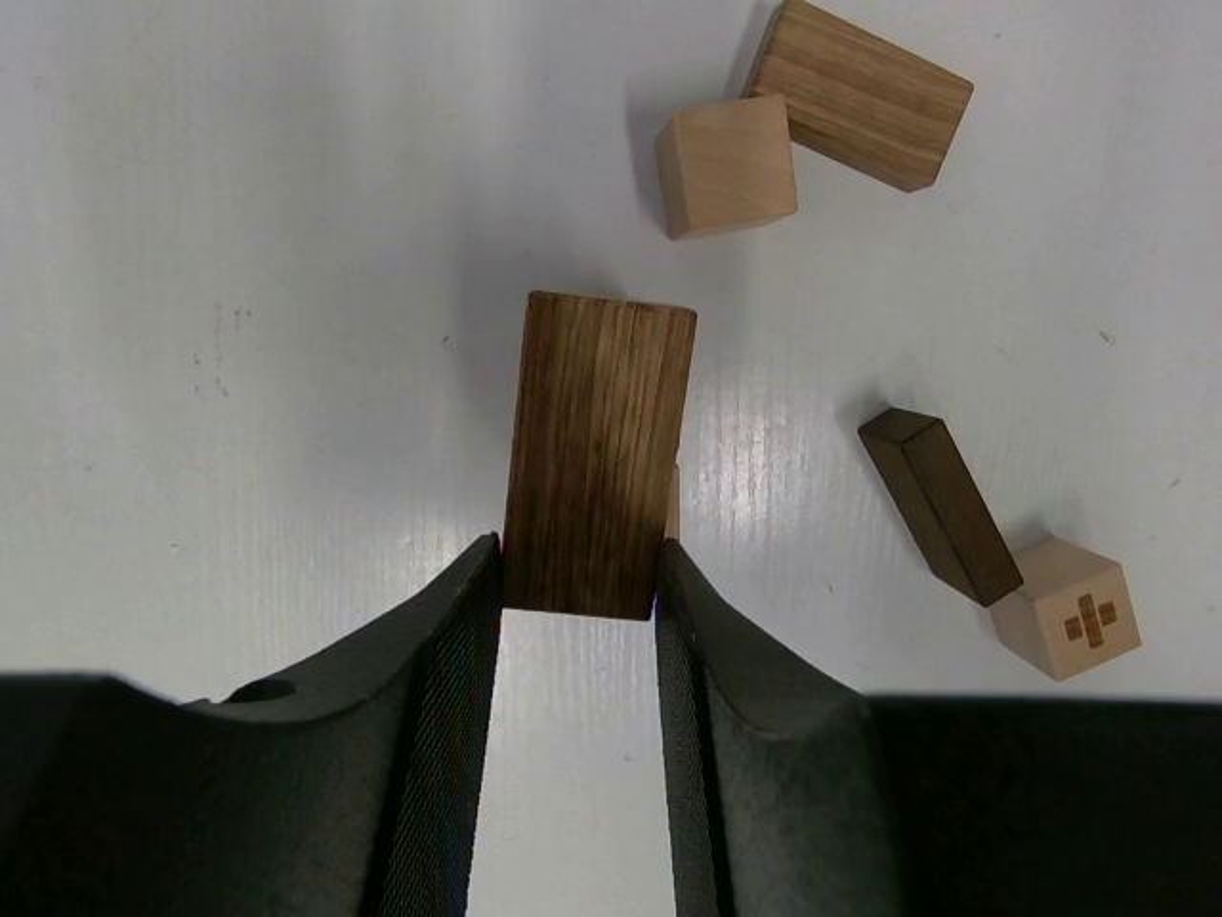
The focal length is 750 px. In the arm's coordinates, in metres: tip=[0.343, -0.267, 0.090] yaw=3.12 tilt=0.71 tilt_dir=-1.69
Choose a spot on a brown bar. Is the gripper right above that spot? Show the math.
Brown bar: at (598, 449)
Spot straight below the gripper: (578, 552)
Offset right in the image ≈ 0.004 m
Offset up in the image ≈ 0.023 m
Image right, in the arm's axes = (cos(yaw), sin(yaw)) = (cos(3.12), sin(3.12)) = (-1.000, 0.022)
Image up, in the arm's axes = (-sin(yaw), cos(yaw)) = (-0.022, -1.000)
Move = offset right · image right + offset up · image up = 0.004 · (-1.000, 0.022) + 0.023 · (-0.022, -1.000) = (-0.005, -0.023) m
New position = tip + move = (0.343, -0.267) + (-0.005, -0.023) = (0.338, -0.290) m
Distance to move = √((-0.005)² + (-0.023)²) = 0.024 m
Lined up (within 0.02 m)? 0.024 ≥ 0.02, so no
